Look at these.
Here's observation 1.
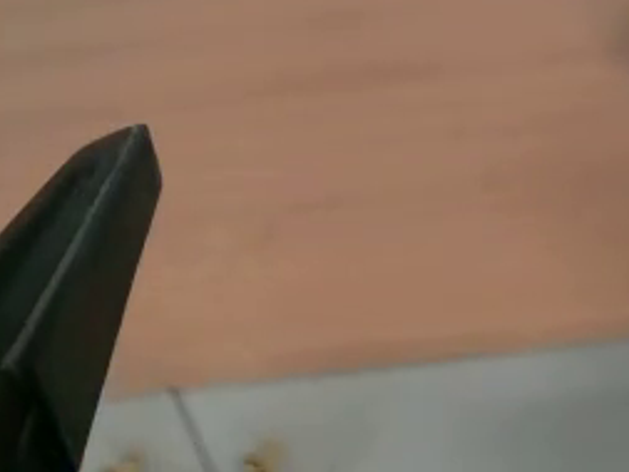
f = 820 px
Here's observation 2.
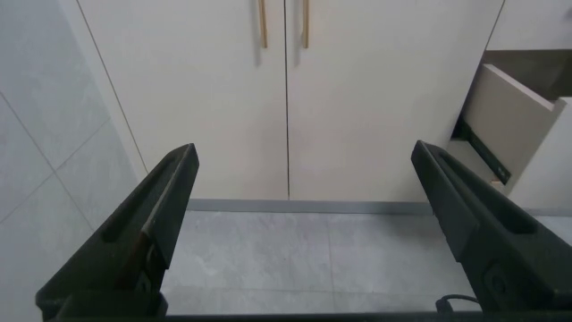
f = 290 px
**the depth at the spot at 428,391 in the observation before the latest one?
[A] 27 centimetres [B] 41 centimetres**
B

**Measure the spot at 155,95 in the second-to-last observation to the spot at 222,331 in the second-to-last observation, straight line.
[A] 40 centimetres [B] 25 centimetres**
B

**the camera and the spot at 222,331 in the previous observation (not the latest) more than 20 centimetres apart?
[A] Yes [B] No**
A

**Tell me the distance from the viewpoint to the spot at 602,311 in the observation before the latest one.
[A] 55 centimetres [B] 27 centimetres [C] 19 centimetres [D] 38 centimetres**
D

